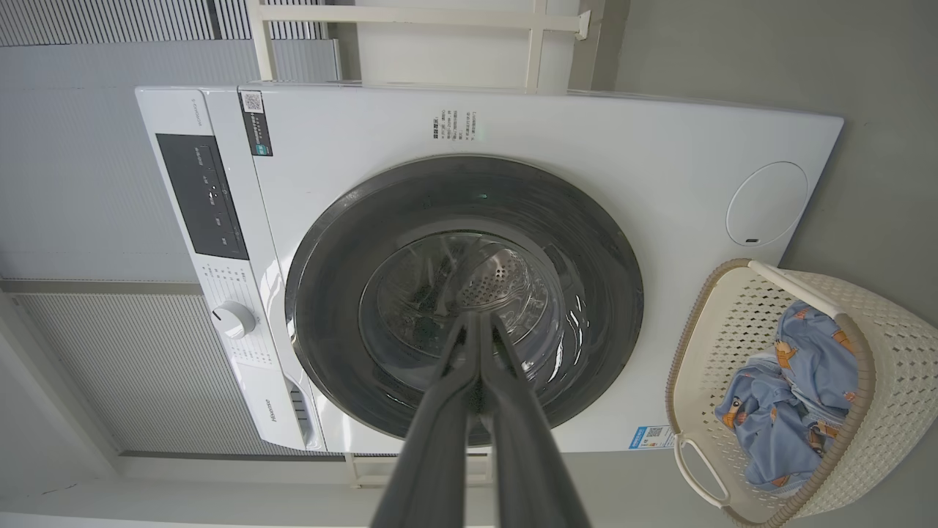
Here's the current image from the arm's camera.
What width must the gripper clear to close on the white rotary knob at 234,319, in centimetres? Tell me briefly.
The breadth of the white rotary knob at 234,319 is about 5.0cm.
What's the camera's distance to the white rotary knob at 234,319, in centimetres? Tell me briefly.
Along the camera's viewing axis, the white rotary knob at 234,319 is 48.8cm out.
